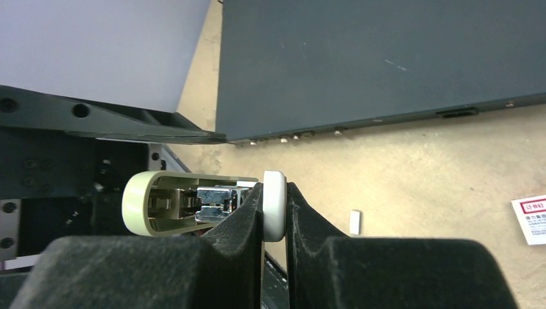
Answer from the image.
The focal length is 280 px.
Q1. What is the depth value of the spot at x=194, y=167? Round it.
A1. 62 cm.

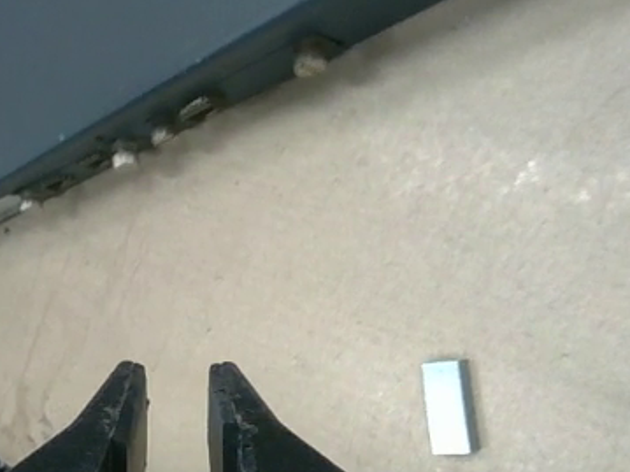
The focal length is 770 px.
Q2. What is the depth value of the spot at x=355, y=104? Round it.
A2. 26 cm.

